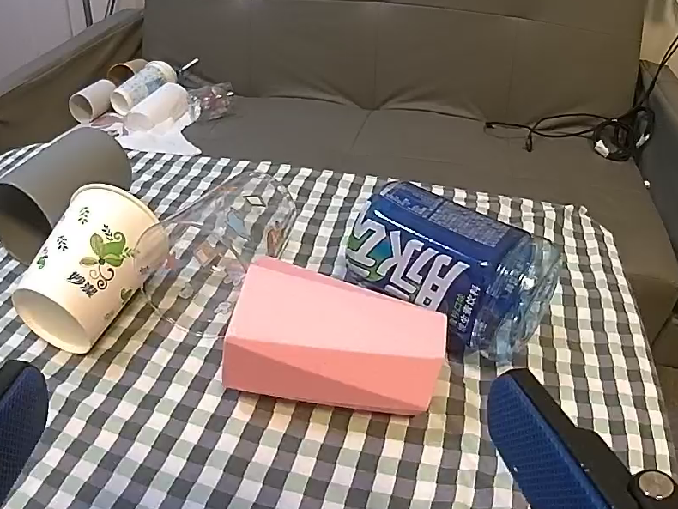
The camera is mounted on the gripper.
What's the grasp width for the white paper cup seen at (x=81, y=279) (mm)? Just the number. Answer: 58
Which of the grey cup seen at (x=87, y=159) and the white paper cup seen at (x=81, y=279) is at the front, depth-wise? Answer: white paper cup
